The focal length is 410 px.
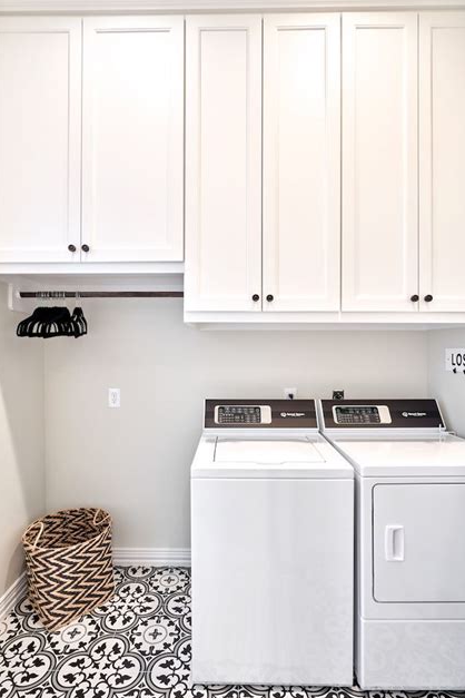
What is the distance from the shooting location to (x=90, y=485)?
2.28m

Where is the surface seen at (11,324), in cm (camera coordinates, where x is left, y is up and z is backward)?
(108, 12, -198)

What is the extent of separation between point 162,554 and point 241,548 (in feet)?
3.26

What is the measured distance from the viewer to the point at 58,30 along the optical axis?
1.72 m

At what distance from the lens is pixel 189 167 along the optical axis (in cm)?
173

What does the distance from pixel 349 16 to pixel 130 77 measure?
37.7 inches

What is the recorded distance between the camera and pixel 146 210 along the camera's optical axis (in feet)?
5.76

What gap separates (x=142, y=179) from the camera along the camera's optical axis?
1.75 metres

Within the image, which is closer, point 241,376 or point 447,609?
point 447,609

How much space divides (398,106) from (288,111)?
46cm

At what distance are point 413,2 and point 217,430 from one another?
207cm

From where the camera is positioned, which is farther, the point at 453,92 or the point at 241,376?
the point at 241,376

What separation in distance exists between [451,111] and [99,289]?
1.84m

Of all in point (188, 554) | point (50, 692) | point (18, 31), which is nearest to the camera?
point (50, 692)

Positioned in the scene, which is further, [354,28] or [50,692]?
[354,28]

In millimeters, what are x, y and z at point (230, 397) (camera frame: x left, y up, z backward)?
(10, -271, -2255)

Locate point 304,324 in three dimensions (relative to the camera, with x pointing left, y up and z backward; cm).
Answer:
(-34, 12, -194)

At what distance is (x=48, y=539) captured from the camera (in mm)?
2116

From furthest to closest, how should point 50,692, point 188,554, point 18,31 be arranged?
point 188,554 > point 18,31 > point 50,692

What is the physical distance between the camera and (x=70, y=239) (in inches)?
68.7

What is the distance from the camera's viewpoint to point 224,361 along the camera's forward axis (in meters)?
2.26

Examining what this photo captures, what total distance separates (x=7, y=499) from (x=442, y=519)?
1.88m

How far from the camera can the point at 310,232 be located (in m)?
1.75
